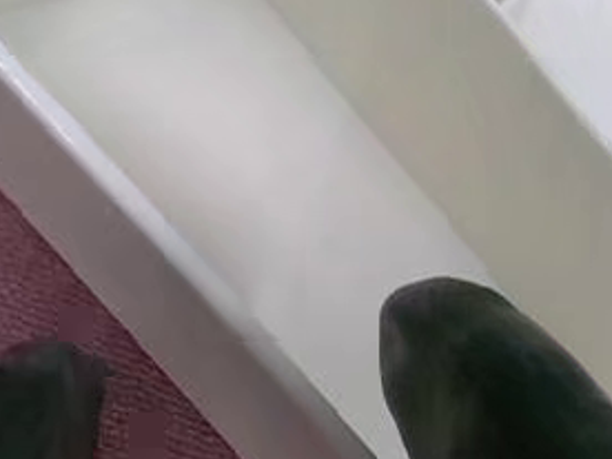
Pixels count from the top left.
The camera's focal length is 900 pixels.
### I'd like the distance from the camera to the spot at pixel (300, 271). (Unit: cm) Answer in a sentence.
In camera coordinates, the spot at pixel (300, 271) has a depth of 16 cm.

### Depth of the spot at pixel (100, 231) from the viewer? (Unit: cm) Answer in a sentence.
The range from the camera to the spot at pixel (100, 231) is 11 cm.

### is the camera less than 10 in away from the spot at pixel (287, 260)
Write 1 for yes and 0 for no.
1

